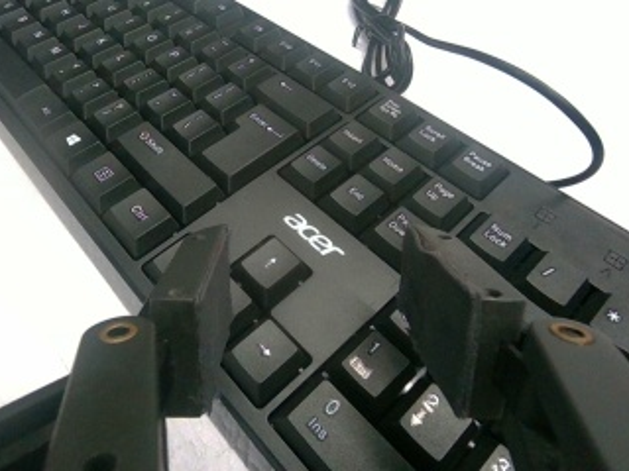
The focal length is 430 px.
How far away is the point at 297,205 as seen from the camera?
0.473ft

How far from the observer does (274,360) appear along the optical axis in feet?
0.37

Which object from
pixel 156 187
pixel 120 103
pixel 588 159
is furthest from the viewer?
pixel 588 159

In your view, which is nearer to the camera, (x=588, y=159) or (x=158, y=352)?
(x=158, y=352)

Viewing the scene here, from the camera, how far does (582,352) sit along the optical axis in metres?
0.06

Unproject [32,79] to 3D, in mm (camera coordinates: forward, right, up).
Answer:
(175, -123, 68)

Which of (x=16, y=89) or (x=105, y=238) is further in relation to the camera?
(x=16, y=89)

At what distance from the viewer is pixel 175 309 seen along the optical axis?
69mm

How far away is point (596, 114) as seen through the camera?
8.24 inches

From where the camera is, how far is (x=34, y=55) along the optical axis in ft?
0.61

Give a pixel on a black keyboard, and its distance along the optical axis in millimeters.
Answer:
(185, 108), 165 millimeters

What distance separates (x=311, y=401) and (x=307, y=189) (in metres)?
0.07

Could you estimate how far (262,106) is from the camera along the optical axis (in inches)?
6.50

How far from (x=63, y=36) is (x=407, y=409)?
0.22m

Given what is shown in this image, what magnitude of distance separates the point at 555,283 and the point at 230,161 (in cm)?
10.8

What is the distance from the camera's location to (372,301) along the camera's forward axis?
126 millimetres

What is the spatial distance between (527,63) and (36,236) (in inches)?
9.73

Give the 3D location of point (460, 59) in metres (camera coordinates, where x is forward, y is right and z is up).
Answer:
(0.229, 0.076, 0.092)
